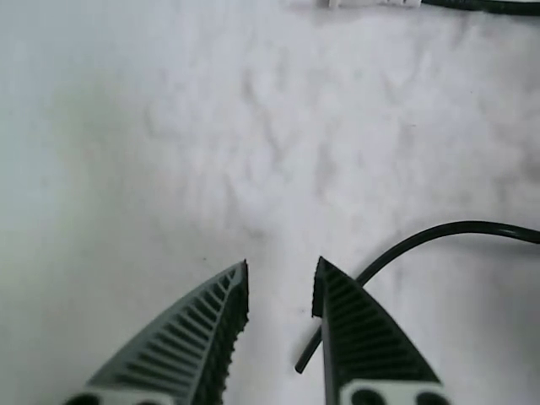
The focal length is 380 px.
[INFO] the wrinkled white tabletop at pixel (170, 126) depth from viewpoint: 18.1 centimeters
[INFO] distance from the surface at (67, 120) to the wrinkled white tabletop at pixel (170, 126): 5.6 centimeters
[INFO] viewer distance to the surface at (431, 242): 15.4 centimeters
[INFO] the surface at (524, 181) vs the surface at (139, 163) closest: the surface at (524, 181)
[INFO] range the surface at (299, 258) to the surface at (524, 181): 9.4 centimeters
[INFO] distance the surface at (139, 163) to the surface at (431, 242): 13.5 centimeters
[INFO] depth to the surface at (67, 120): 19.3 centimeters
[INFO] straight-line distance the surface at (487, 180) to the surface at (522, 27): 6.5 centimeters
